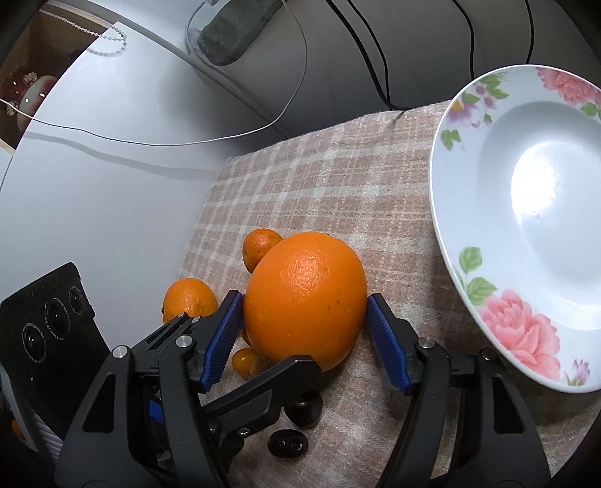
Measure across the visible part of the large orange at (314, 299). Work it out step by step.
Real span ≈ 5.9 cm
Edges: (247, 286), (365, 310)
Span in pixels = √((365 − 247)² + (310 − 286)²) = 120 px
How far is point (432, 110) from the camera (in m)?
0.144
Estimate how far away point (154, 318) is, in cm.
32.0
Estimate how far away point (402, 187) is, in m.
0.141
